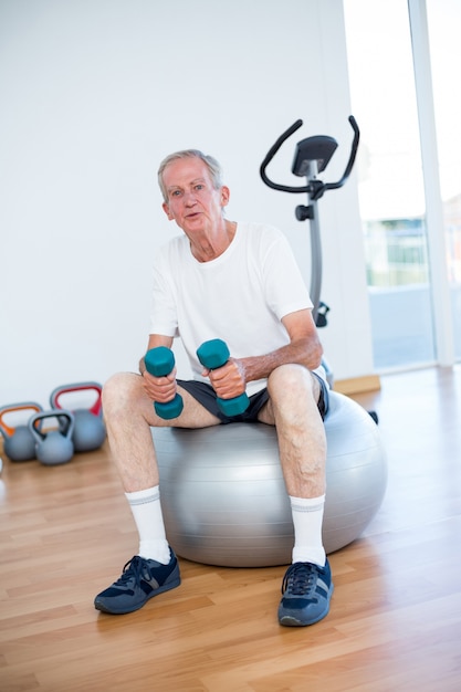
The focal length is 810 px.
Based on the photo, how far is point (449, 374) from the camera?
454 centimetres

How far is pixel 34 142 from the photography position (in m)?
3.86

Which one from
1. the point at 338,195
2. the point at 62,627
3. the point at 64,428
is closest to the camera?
the point at 62,627

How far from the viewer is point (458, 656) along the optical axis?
141 cm

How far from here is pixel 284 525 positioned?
1.85 m

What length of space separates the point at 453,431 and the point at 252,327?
58.6 inches

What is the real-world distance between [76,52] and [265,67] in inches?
39.0

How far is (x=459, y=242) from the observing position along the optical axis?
16.1ft

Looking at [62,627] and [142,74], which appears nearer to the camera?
[62,627]

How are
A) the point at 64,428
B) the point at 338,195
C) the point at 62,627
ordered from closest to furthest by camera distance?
the point at 62,627, the point at 64,428, the point at 338,195

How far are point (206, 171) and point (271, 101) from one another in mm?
2437

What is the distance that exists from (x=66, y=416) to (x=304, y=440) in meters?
2.13

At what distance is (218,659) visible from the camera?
4.91 ft

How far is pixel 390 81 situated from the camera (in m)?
4.66

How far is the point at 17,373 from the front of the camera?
3875 mm

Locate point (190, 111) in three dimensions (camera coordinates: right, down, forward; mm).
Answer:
(-203, -1196, 4098)

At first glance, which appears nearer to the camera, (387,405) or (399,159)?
(387,405)

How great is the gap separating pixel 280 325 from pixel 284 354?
8.4 inches

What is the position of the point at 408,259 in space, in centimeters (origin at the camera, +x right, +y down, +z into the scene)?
(106, -52, 481)

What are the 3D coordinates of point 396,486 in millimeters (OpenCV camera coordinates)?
(523, 445, 2541)

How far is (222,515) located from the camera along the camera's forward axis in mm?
1873

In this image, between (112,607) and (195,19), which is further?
(195,19)

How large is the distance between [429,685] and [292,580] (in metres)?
0.40
